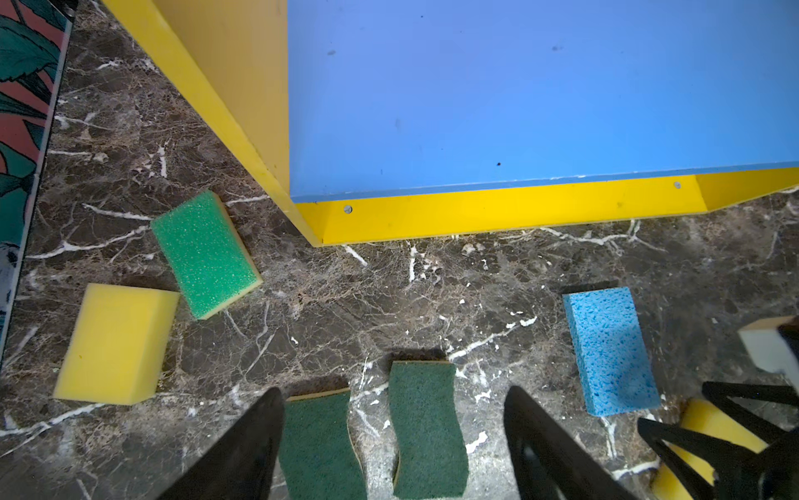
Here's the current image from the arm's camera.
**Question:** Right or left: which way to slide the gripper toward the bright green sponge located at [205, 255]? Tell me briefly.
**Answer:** Going by the photo, left.

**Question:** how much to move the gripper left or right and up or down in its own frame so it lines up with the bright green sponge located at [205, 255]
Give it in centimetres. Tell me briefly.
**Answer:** Go 19.5 centimeters left and 5.9 centimeters down.

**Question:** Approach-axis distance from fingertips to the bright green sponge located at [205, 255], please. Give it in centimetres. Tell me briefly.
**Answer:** Still 20.2 centimeters.

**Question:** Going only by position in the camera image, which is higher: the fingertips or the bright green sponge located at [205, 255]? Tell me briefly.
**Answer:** The bright green sponge located at [205, 255] is higher in the camera image.

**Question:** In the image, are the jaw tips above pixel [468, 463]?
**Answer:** Yes.

